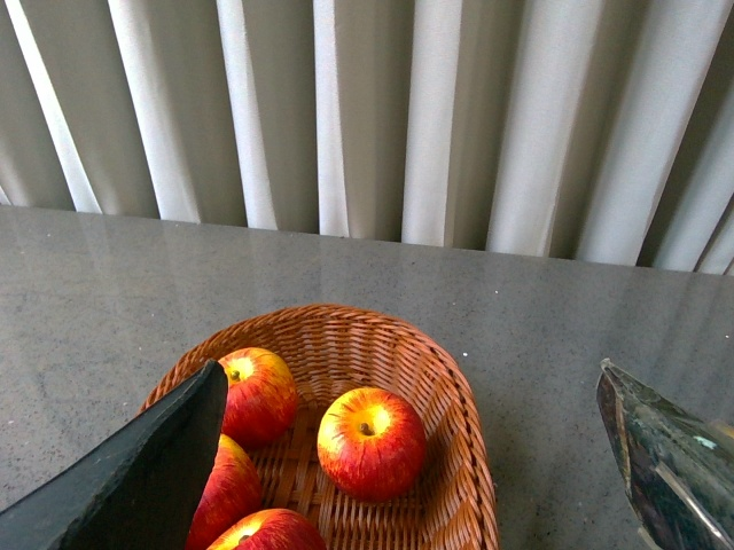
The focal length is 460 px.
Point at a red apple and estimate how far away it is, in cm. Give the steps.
Location: (371, 444)
Endpoints: (346, 493), (395, 395)
Size in pixels = sqrt((395 - 346)^2 + (493 - 395)^2) = 110 px
True size ≈ 6.9 cm
Distance from the camera = focal length * true size / size in pixels = 460 * 6.9 / 110 = 28.9 cm
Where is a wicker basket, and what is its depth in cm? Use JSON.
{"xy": [337, 348], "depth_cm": 41.9}
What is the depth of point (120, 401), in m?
0.417
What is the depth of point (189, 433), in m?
0.081
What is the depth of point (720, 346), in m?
0.497
